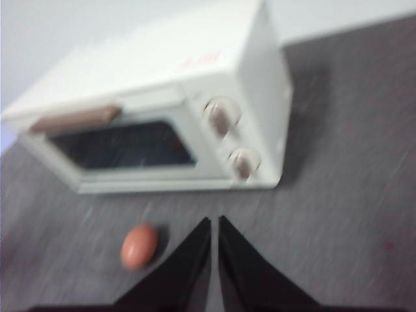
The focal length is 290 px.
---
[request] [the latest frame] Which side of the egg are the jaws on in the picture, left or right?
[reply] right
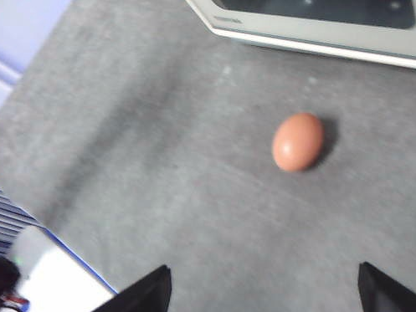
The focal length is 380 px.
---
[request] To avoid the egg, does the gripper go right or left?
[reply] left
